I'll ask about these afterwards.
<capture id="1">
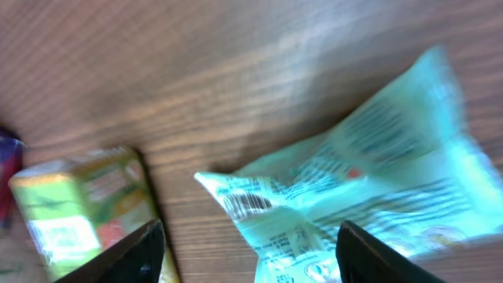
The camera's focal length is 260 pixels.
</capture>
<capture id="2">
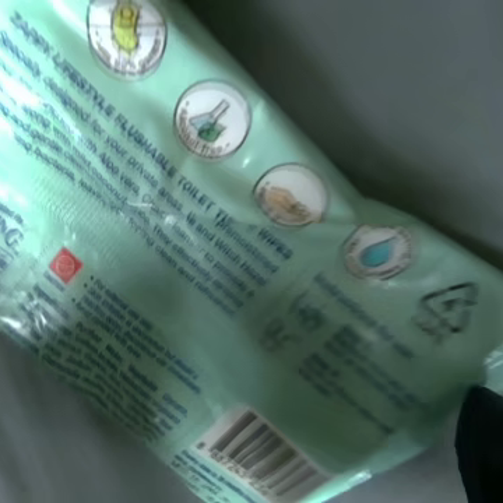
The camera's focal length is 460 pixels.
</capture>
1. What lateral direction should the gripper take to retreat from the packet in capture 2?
right
